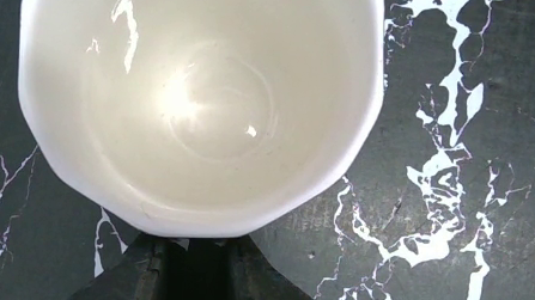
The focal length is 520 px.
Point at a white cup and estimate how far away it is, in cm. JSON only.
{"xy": [202, 84], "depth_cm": 13.9}
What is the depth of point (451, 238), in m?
0.223
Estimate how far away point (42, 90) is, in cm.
10.8
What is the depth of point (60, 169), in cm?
10.6
